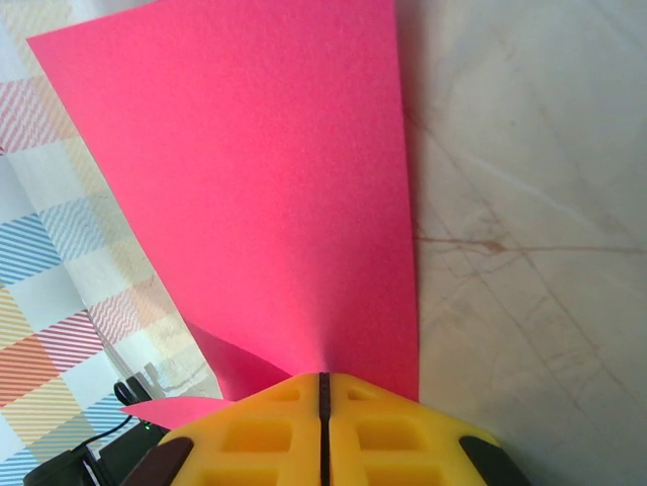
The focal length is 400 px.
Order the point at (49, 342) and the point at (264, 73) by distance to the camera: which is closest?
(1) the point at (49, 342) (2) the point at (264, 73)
2
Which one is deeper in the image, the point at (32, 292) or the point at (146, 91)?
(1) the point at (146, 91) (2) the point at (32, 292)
2
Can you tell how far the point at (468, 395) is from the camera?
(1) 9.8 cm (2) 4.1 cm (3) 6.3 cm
3
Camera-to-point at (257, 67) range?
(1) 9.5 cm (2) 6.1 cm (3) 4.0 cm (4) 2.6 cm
2
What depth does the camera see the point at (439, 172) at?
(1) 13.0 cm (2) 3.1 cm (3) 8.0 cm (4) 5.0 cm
4
